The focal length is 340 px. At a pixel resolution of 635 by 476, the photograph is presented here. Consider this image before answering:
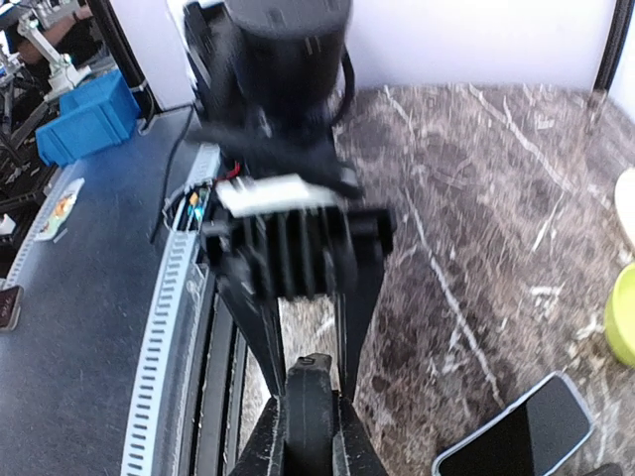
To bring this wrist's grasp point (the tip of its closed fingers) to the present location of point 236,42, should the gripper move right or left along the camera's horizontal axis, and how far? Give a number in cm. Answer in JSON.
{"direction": "left", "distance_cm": 3.1}

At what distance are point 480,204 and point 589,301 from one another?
0.177m

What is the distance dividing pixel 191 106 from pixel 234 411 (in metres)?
0.583

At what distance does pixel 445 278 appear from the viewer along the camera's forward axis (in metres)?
0.332

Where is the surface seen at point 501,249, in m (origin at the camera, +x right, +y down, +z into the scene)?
(0.216, 0.012, 0.338)

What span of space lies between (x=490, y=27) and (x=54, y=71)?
130.7 centimetres

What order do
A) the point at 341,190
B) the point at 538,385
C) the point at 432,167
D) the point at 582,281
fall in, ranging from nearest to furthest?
the point at 341,190 < the point at 538,385 < the point at 582,281 < the point at 432,167

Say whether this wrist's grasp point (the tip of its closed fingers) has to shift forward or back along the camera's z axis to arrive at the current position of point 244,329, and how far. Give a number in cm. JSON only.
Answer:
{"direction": "forward", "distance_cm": 6.5}

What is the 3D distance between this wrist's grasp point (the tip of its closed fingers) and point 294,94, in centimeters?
13.4

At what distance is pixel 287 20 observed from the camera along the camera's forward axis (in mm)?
115

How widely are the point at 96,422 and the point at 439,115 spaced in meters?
0.631

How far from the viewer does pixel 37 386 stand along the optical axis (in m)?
0.320

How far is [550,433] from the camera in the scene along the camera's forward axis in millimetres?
208

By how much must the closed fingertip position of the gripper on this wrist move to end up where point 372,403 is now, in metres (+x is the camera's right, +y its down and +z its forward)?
(0.057, 0.093, 0.180)

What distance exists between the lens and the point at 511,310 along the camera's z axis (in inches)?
11.65

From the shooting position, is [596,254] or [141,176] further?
[141,176]

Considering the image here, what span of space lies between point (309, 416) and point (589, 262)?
39.9 cm

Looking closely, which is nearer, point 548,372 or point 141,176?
point 548,372

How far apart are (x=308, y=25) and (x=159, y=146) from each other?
53.9 centimetres

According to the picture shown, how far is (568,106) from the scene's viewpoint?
1.546 ft

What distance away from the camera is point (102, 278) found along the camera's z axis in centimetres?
40.6

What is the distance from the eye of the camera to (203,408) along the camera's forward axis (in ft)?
0.963

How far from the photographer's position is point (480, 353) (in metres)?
0.279

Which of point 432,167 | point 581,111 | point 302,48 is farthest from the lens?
point 581,111

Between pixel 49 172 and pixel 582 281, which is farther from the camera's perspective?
pixel 49 172

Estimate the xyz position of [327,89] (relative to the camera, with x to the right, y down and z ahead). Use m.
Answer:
(0.010, -0.074, 0.158)

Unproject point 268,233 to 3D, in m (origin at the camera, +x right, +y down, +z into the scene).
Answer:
(-0.010, -0.001, 0.087)
